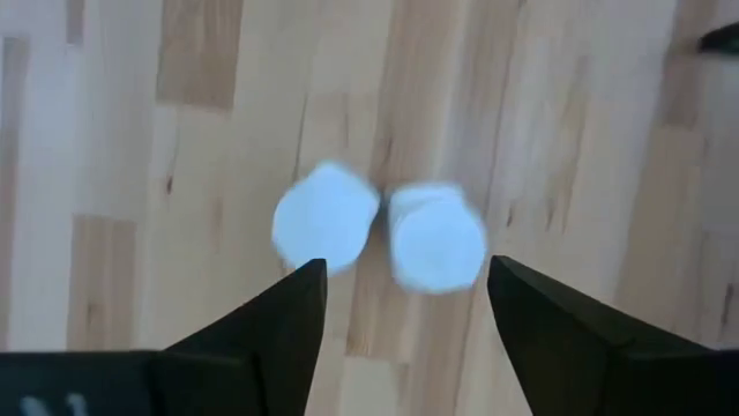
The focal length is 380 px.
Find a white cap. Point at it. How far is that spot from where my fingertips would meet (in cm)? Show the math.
Where the fingertips would meet: pixel (410, 275), depth ≈ 10.9 cm
White cap: pixel (329, 206), depth ≈ 15.3 cm
Ahead = object depth − fingertip depth = 15.3 − 10.9 = 4.4 cm
Right of the fingertips ≈ -2.9 cm
Down from the fingertips ≈ -2.1 cm
Straight-line distance = √(ahead² + right² + down²) = √(4.4² + (-2.9)² + (-2.1)²) = 5.7 cm
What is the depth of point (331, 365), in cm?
24.5
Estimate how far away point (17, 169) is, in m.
0.223
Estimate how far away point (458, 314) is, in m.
0.245
